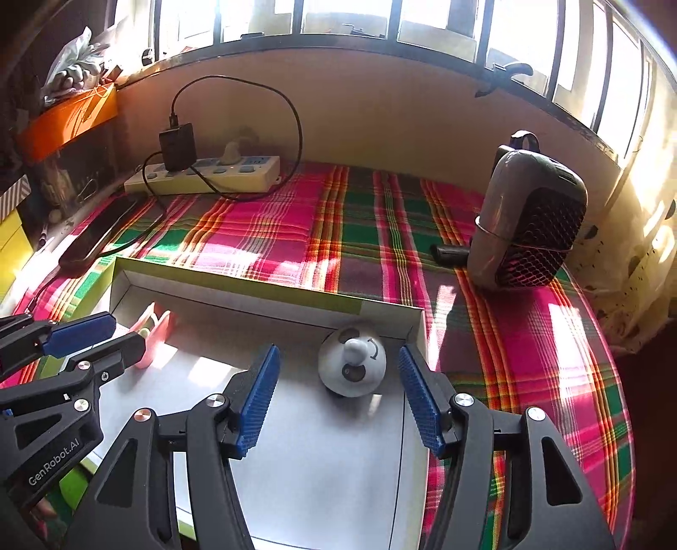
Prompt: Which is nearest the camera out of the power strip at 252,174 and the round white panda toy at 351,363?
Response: round white panda toy

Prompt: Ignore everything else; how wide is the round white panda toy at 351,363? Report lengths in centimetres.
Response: 3.9

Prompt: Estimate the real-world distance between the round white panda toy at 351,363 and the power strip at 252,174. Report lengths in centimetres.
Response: 26.1

